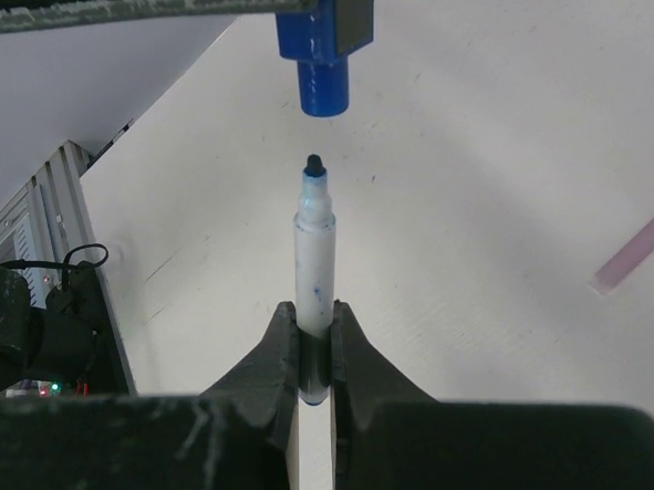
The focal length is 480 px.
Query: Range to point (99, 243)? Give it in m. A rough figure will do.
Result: Roughly 0.48 m from the viewpoint.
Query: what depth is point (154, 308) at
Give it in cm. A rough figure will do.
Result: 43 cm, roughly.
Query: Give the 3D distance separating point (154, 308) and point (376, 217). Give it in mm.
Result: It's about 224 mm.
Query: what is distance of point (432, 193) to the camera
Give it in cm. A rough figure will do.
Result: About 34 cm.
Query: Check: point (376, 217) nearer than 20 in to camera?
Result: yes
